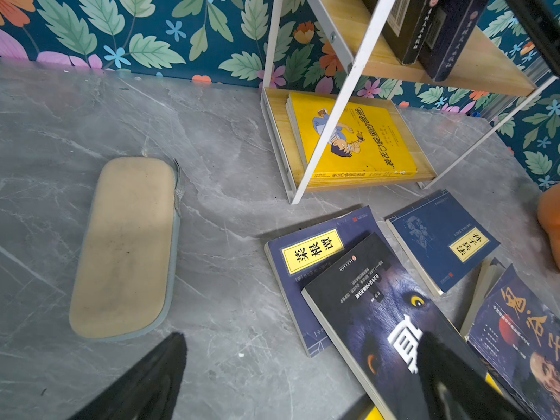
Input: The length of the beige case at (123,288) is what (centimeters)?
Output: 17.3 cm
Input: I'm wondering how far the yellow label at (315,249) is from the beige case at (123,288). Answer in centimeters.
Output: 20.3 cm
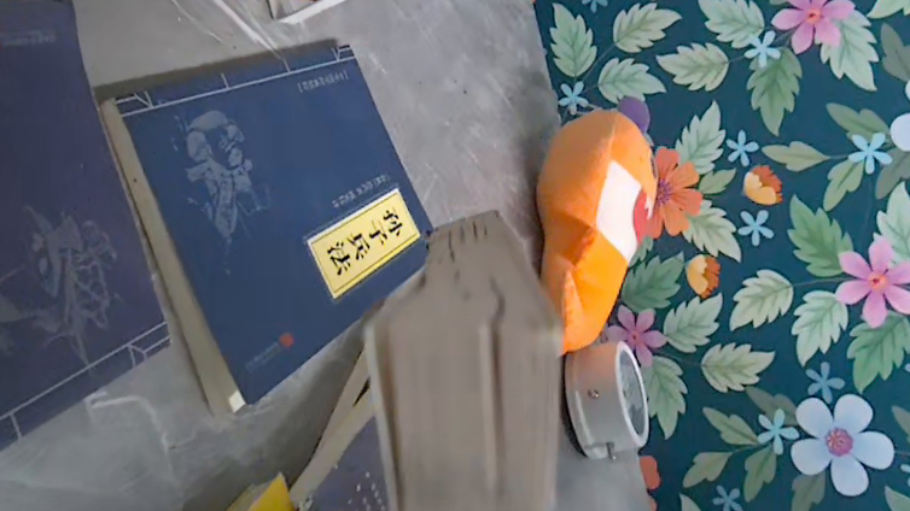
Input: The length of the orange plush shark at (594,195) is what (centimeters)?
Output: 17.4 cm
